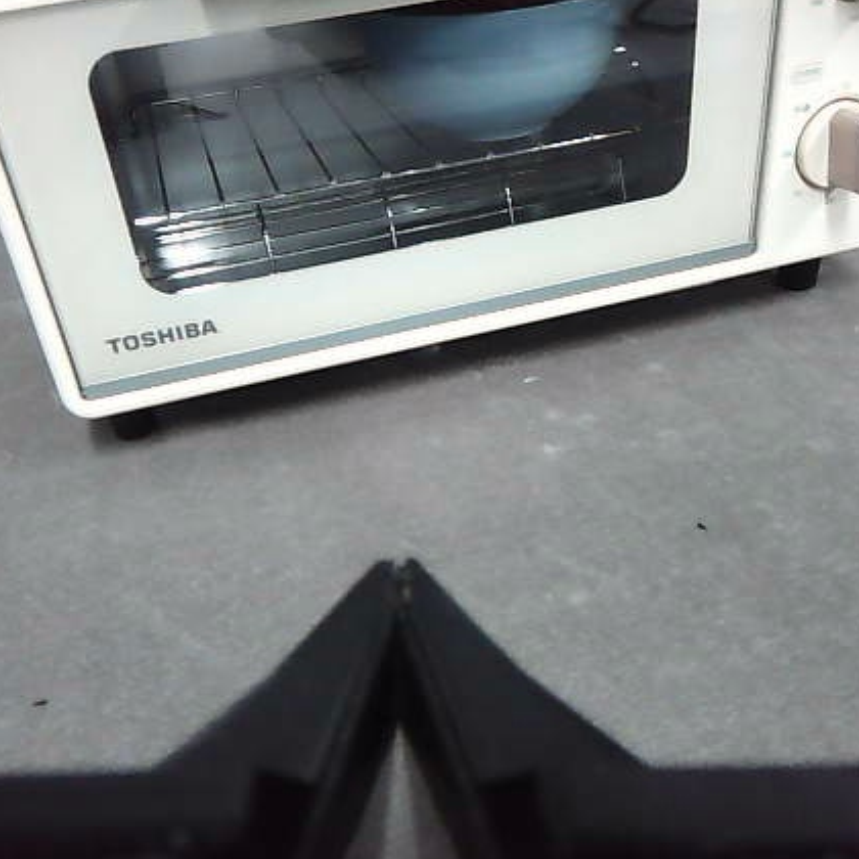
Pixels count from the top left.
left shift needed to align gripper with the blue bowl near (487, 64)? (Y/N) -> N
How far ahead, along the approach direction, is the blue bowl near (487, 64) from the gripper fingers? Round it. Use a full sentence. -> The along-axis distance from the fingertips to the blue bowl near (487, 64) works out to 10 in.
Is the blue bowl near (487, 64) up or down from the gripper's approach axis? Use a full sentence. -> To aim directly at the blue bowl near (487, 64), the end effector must shift, in its own frame, up.
